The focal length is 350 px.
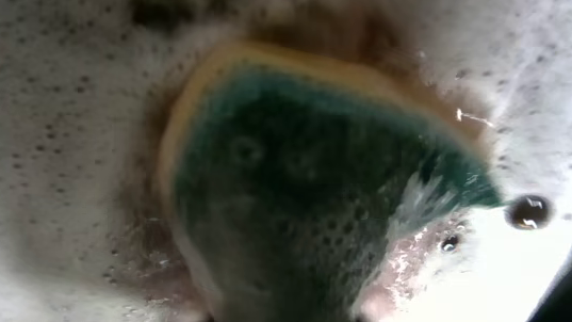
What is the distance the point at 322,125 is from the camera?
61 millimetres

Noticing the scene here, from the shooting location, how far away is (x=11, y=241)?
62mm

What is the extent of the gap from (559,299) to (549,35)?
78 millimetres

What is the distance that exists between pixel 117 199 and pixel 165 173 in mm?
11

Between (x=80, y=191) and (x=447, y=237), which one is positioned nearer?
(x=80, y=191)

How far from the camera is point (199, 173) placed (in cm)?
6.2

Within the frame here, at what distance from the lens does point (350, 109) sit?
62mm

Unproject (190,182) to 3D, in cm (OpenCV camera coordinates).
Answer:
(-1.8, 0.4, 6.3)

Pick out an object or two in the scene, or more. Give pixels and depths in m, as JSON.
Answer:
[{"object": "teal sponge", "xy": [314, 192], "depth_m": 0.062}]

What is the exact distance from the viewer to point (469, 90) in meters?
0.07

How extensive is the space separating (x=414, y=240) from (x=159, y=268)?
60 millimetres

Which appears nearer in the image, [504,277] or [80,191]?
[80,191]

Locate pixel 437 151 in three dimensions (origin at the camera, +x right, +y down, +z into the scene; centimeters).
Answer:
(3.0, -0.2, 7.0)

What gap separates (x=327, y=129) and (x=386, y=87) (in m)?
0.01

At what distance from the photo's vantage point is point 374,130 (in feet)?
0.21

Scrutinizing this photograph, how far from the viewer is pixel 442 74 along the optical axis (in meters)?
0.07

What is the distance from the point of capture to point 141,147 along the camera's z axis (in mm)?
63
